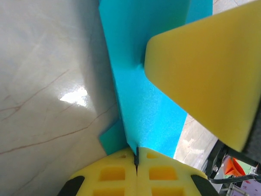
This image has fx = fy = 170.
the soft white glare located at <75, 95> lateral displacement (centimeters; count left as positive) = +2
